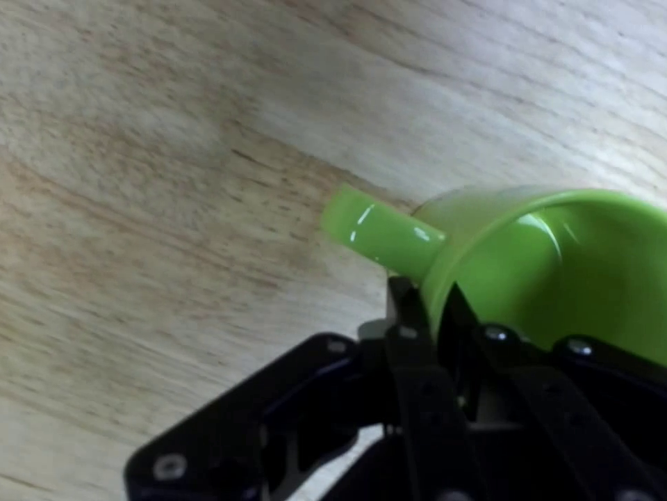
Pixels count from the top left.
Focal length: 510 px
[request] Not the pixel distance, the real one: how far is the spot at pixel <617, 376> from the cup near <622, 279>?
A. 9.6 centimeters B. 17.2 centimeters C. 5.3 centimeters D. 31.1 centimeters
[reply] A
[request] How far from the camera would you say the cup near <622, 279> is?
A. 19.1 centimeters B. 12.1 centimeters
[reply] A
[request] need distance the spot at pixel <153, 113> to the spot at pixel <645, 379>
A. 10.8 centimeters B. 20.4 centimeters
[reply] B
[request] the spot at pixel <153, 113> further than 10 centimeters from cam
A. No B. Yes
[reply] B
